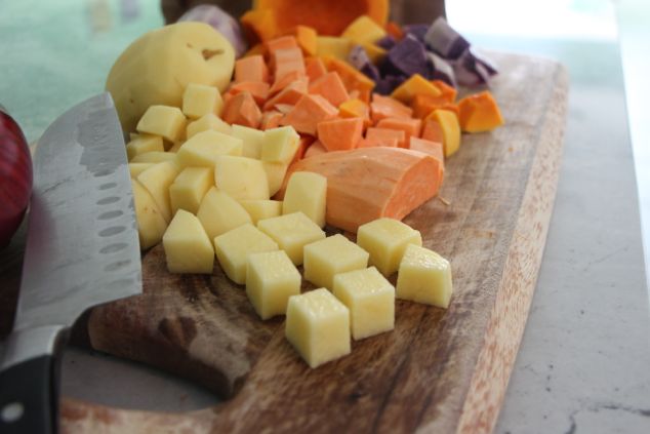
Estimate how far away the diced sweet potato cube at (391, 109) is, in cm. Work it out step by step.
Edges: (370, 110), (412, 110)
Real size: about 2.2 cm
Size in the image = 412 - 370 = 42 px
Focal length: about 1010 px
Depth = focal length * real size / size in the image = 1010 * 2.2 / 42 = 52.9 cm
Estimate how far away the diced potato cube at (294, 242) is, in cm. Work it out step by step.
Edges: (258, 221), (302, 263)
Real size: about 2.6 cm
Size in the image = sqrt((302 - 258)^2 + (263 - 221)^2) = 61 px
Depth = focal length * real size / size in the image = 1010 * 2.6 / 61 = 43.0 cm
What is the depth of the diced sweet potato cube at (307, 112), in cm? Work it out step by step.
Edges: (326, 99), (296, 130)
Real size: about 2.1 cm
Size in the image = sqrt((326 - 296)^2 + (130 - 99)^2) = 43 px
Depth = focal length * real size / size in the image = 1010 * 2.1 / 43 = 49.3 cm
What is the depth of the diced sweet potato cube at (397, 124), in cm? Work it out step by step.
Edges: (375, 126), (422, 126)
Real size: about 2.4 cm
Size in the image = 422 - 375 = 47 px
Depth = focal length * real size / size in the image = 1010 * 2.4 / 47 = 51.6 cm
